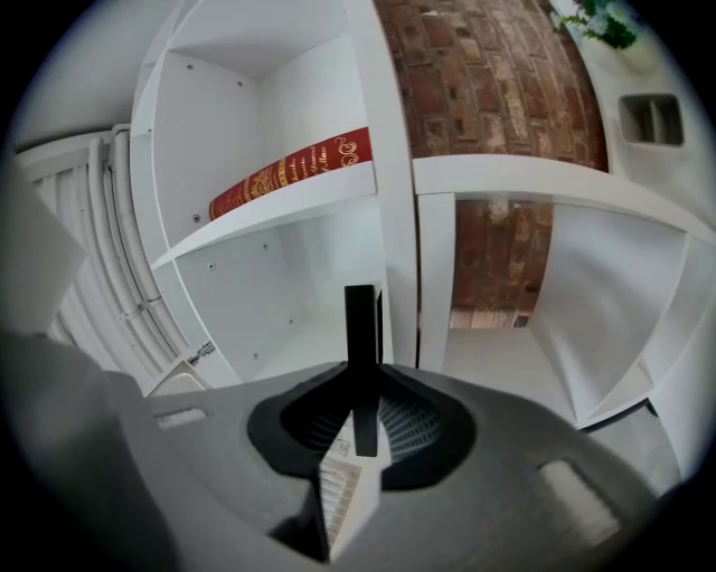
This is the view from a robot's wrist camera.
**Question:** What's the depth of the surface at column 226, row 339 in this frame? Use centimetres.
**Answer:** 26.6

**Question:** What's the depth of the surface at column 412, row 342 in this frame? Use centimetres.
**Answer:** 10.2

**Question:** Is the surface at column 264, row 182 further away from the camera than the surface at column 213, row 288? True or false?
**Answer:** false

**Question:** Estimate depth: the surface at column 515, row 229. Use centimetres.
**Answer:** 28.6

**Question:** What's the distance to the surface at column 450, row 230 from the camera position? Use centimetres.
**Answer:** 7.1

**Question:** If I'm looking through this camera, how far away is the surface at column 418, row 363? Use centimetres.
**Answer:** 11.1

